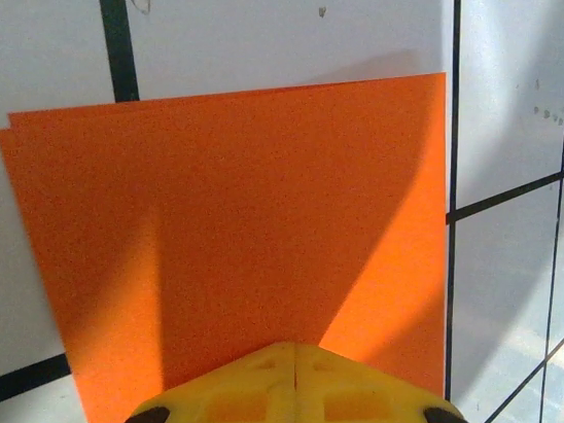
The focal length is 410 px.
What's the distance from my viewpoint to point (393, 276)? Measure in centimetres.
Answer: ~11.2 cm
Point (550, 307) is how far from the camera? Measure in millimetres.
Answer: ~207 mm
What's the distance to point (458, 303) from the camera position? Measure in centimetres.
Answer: ~14.3 cm
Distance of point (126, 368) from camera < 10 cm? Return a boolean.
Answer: true
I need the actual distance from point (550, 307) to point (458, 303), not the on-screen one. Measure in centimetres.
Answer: ~10.0 cm
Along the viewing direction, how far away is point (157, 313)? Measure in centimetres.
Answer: ~7.2 cm
